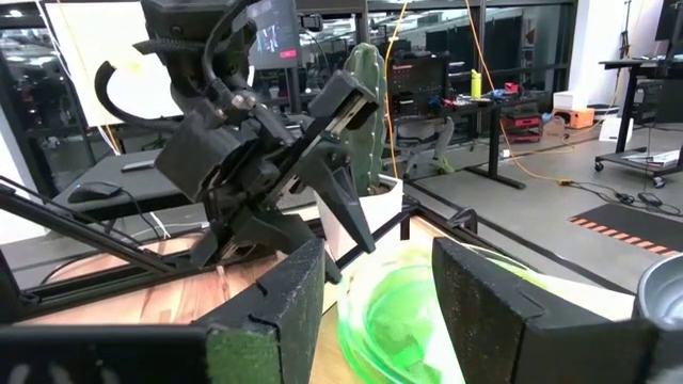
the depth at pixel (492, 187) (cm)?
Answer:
318.2 cm, roughly.
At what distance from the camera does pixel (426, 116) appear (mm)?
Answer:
2486 mm, roughly.
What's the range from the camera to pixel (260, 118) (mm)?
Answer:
The depth is 236 mm.
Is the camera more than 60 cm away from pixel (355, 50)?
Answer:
No
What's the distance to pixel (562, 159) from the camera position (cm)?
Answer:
Approximately 374.5 cm.
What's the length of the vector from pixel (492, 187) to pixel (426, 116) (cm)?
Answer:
My estimate is 113.8 cm.
